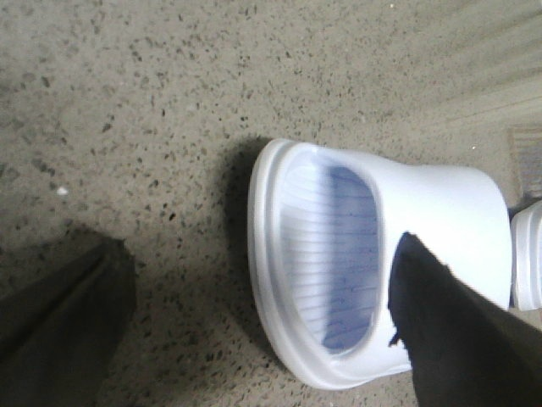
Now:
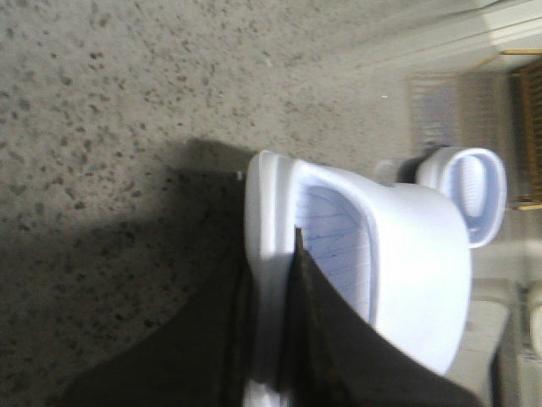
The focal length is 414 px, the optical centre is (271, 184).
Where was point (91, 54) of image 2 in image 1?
[240, 117]
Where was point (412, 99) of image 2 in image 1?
[504, 150]
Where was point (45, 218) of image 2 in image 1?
[210, 226]
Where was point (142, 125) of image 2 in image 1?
hidden
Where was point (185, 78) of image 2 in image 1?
[299, 133]
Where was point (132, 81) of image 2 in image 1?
[265, 135]
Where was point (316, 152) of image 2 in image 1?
hidden
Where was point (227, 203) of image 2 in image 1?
hidden
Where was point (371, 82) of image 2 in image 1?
[459, 134]
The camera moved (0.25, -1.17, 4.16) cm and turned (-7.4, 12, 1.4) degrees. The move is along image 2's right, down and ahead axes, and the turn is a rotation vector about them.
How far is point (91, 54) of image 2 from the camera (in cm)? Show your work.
In image 1: (240, 117)
Lens distortion: small
Without the rotation = (240, 117) rotated by (7.4, -12, -1.4) degrees = (145, 59)
Shift in x = 145 - 91 = 54 px
Pixels from centre = 145 - 271 = -126 px
Depth = (focal length × move right - pixels from centre × move ahead) / shift = (414 × 0.25 - (-126) × 4.16) / 54 = (103.5 - (-524.16)) / 54 = 627.66 / 54 = 11.6 cm
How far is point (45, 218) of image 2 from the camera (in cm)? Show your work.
In image 1: (210, 226)
Lens distortion: small
Without the rotation = (210, 226) rotated by (7.4, -12, -1.4) degrees = (118, 176)
Shift in x = 118 - 45 = 73 px
Pixels from centre = 118 - 271 = -153 px
Depth = (focal length × move right - pixels from centre × move ahead) / shift = (414 × 0.25 - (-153) × 4.16) / 73 = (103.5 - (-636.48)) / 73 = 739.98 / 73 = 10.1 cm
